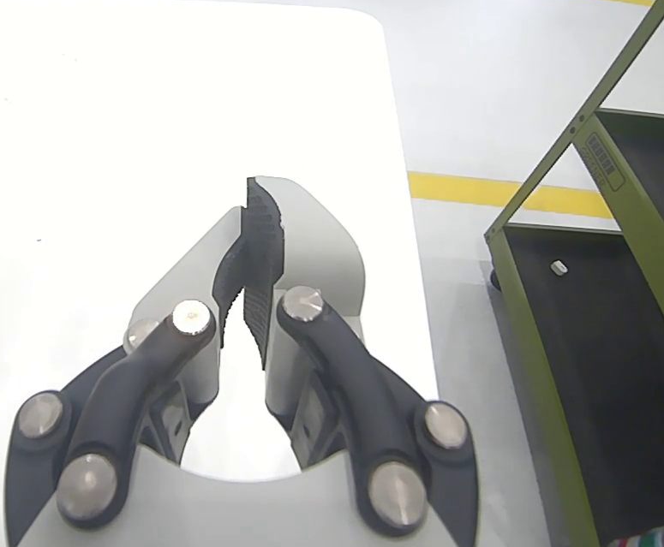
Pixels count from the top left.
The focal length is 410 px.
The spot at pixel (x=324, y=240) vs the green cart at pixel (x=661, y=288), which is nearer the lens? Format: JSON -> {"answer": "spot at pixel (x=324, y=240)"}
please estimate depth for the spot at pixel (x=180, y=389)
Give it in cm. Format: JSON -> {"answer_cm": 8.0}
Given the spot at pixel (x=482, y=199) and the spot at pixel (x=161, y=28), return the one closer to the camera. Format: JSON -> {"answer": "spot at pixel (x=161, y=28)"}
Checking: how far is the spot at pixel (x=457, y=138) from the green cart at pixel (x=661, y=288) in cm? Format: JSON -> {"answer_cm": 89.5}
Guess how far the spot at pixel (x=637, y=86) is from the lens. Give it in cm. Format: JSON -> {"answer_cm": 168.6}
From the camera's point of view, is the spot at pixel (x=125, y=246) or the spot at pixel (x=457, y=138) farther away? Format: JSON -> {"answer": "spot at pixel (x=457, y=138)"}
